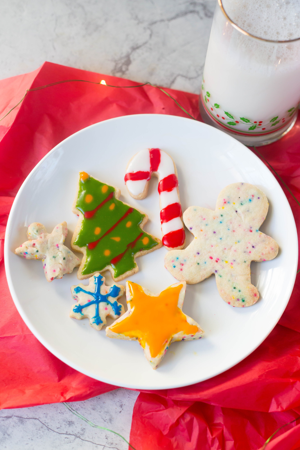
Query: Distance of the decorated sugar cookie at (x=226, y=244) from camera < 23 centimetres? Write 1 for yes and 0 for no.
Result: 0
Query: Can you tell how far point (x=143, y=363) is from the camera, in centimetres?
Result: 37.5 centimetres
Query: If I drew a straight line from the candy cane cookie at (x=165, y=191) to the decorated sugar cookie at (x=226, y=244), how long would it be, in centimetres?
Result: 5.9 centimetres
